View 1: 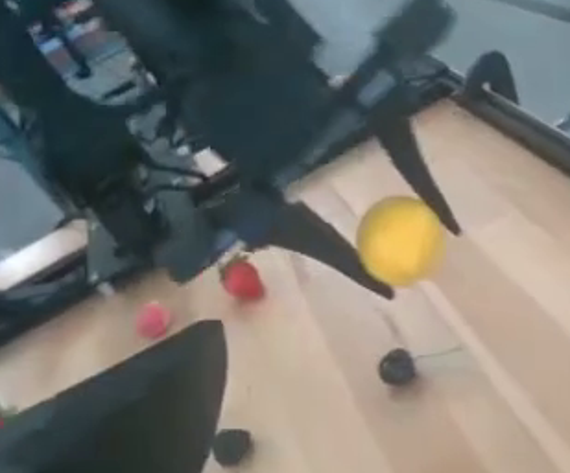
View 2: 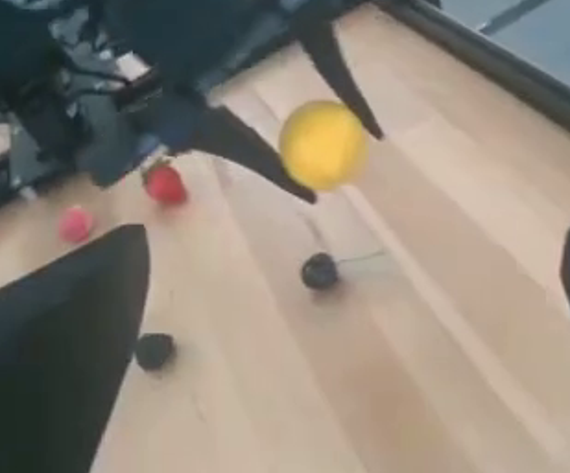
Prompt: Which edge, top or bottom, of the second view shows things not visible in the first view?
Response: bottom

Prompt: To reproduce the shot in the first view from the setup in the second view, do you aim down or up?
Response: up

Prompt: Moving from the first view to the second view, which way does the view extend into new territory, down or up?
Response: down

